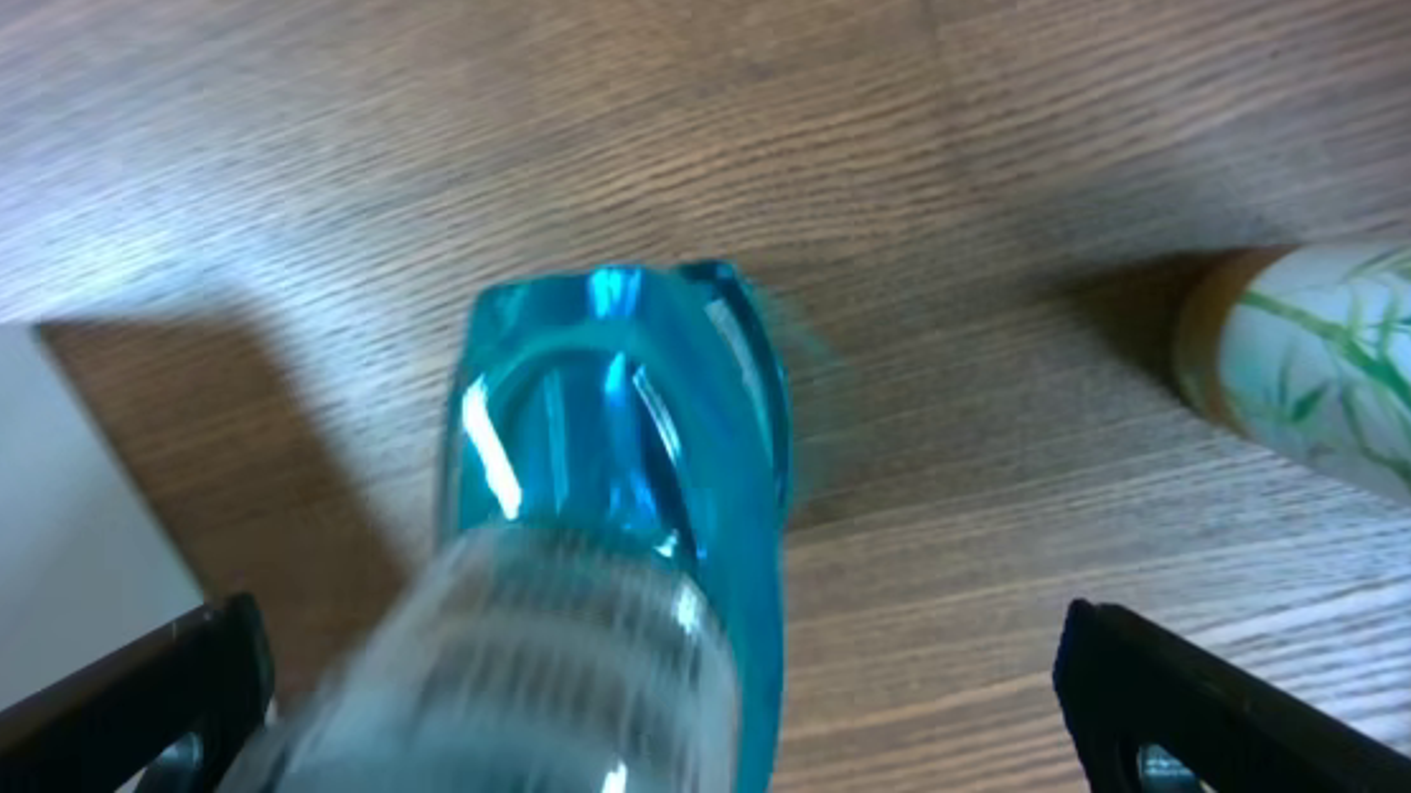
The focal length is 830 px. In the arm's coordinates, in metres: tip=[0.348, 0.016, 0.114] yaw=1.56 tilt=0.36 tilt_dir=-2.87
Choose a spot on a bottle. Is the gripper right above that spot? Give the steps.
Bottle: pixel (1338, 352)
Spot straight below the gripper: (735, 429)
Gap right in the picture ~ 0.104 m
Gap up in the picture ~ 0.029 m
Picture right, in the arm's axes = (cos(yaw), sin(yaw)) = (cos(1.56), sin(1.56)) = (0.011, 1.000)
Picture up, in the arm's axes = (-sin(yaw), cos(yaw)) = (-1.000, 0.011)
Move = gap right * picture right + gap up * picture up = 0.104 * (0.011, 1.000) + 0.029 * (-1.000, 0.011) = (-0.028, 0.104) m
Goal = tip + move = (0.348, 0.016) + (-0.028, 0.104) = (0.320, 0.120) m
Distance to move = sqrt((-0.028)**2 + 0.104**2) = 0.108 m
Lined up (within 0.02 m)? 0.108 >= 0.02, so no
